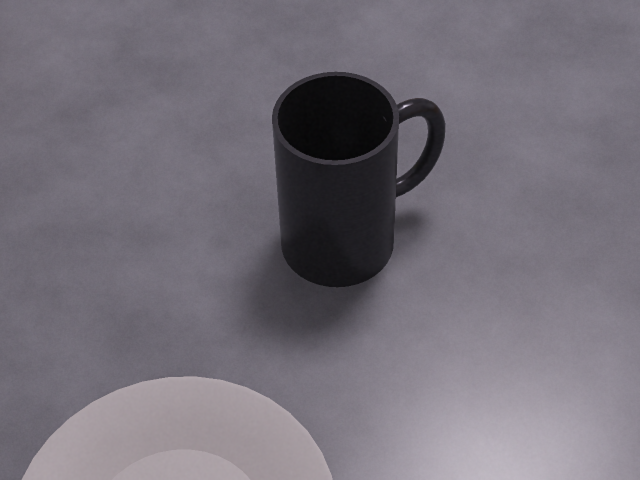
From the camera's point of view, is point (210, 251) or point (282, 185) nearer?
point (282, 185)

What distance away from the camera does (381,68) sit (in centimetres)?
81.6

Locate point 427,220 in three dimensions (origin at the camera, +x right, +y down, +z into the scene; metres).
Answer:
(0.063, -0.011, 0.738)

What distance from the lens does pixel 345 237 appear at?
0.675m

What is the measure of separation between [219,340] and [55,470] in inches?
4.56

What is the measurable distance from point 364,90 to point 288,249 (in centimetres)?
10.2

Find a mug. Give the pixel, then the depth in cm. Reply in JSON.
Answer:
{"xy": [348, 194], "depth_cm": 64.6}

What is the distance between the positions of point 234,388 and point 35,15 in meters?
0.342

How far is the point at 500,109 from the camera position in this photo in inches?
31.18

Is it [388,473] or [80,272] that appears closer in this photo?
[388,473]

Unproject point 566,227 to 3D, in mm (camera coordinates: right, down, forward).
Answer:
(144, -7, 733)

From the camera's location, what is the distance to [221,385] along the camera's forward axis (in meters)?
0.651

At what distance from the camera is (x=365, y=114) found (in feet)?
2.238

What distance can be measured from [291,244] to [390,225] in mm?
56

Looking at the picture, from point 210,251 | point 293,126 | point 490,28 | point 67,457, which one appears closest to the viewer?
point 67,457

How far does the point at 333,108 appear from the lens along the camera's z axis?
68.5 cm

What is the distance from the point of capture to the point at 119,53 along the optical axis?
32.68 inches

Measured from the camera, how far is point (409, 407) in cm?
66.2
